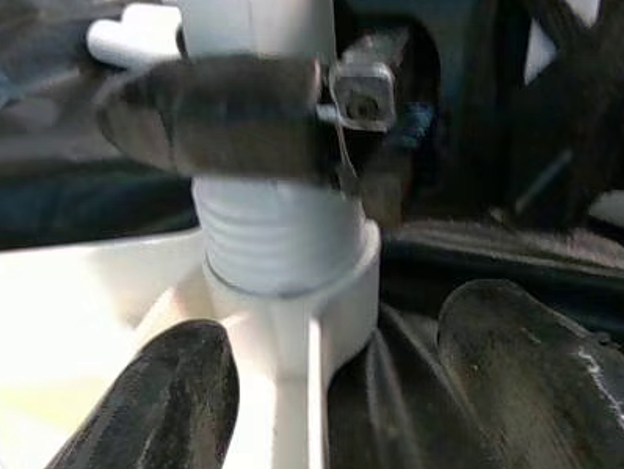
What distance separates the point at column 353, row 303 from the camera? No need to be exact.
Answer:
18 cm
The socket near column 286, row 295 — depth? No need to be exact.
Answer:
17 cm
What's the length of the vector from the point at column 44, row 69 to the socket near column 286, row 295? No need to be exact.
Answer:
27 cm
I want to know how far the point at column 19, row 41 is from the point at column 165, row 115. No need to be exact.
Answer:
31 cm
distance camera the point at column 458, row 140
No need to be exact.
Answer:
11 cm
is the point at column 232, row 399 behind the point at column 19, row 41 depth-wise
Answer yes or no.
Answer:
No
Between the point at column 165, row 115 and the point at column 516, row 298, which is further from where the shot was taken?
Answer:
The point at column 165, row 115
